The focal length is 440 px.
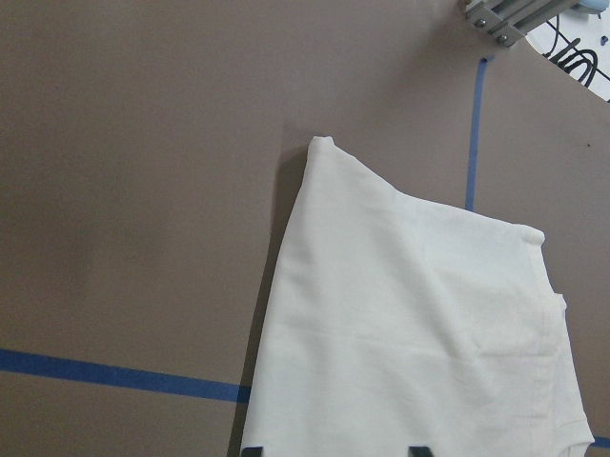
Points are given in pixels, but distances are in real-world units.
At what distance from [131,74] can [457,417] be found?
34.0cm

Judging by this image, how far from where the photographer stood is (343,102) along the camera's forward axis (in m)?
0.347

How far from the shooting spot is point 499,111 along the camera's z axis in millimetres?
443

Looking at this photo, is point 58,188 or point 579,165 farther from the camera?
point 579,165

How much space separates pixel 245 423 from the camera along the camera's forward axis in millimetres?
269

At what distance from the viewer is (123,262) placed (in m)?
0.250

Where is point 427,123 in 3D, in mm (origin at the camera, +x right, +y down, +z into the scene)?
(107, -95, 390)

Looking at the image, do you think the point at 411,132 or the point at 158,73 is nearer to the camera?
the point at 158,73

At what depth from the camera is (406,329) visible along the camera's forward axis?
341 mm

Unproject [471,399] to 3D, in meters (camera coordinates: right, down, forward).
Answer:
(0.134, 0.137, 0.359)

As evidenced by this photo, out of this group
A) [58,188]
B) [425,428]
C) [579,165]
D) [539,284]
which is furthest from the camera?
[579,165]

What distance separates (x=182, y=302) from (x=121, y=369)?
4.8 cm

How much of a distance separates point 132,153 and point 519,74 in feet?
1.341

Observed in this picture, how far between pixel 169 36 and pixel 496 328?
349 millimetres

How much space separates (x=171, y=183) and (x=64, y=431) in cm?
14.5

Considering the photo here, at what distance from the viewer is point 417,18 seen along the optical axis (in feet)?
1.331

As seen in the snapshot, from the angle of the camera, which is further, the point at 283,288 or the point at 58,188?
the point at 283,288

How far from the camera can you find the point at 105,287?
0.244m

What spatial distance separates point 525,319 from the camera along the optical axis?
16.23 inches

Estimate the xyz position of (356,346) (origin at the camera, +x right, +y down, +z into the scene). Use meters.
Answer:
(0.037, 0.082, 0.317)

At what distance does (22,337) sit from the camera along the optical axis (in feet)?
0.727

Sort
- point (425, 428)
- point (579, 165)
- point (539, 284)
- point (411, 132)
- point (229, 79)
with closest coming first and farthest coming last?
point (229, 79) → point (425, 428) → point (411, 132) → point (539, 284) → point (579, 165)

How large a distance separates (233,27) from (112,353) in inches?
8.96
